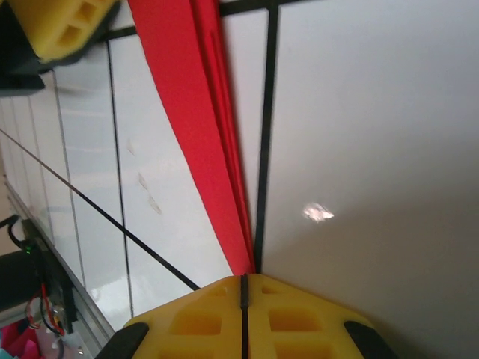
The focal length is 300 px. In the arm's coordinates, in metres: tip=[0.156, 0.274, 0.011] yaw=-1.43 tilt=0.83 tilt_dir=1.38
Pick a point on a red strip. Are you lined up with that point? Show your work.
Red strip: pixel (178, 30)
Spot straight below the gripper: (254, 286)
Offset right in the picture ≈ -0.025 m
Offset up in the picture ≈ 0.080 m
Picture right, in the arm's axes = (cos(yaw), sin(yaw)) = (cos(-1.43), sin(-1.43)) = (0.140, -0.990)
Picture up, in the arm's axes = (-sin(yaw), cos(yaw)) = (0.990, 0.140)
Move = offset right × picture right + offset up × picture up = -0.025 × (0.140, -0.990) + 0.080 × (0.990, 0.140) = (0.076, 0.036) m
Target = tip + move = (0.156, 0.274) + (0.076, 0.036) = (0.232, 0.310) m
Distance to move = √(0.076² + 0.036²) = 0.084 m
Lined up (within 0.02 m)? 0.084 ≥ 0.02, so no
